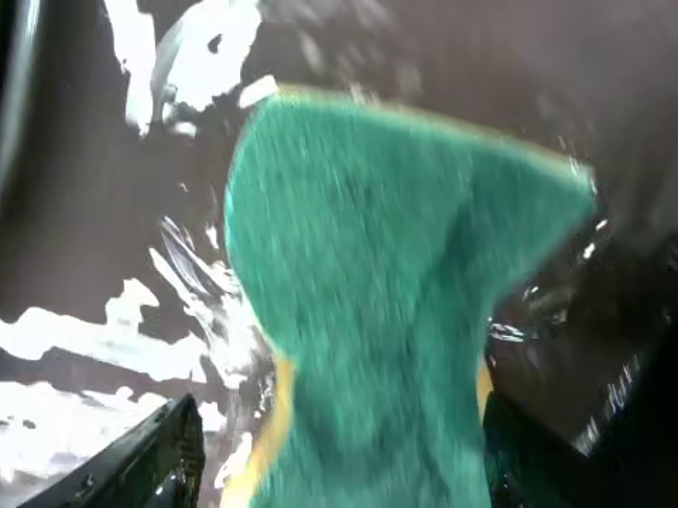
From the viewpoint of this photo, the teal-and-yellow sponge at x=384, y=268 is 9.0 cm away.
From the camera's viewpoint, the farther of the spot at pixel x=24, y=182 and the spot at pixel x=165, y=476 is the spot at pixel x=24, y=182.
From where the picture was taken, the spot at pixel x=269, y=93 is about 10.5 cm away.
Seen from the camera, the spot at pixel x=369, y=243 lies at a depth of 8.9 cm.
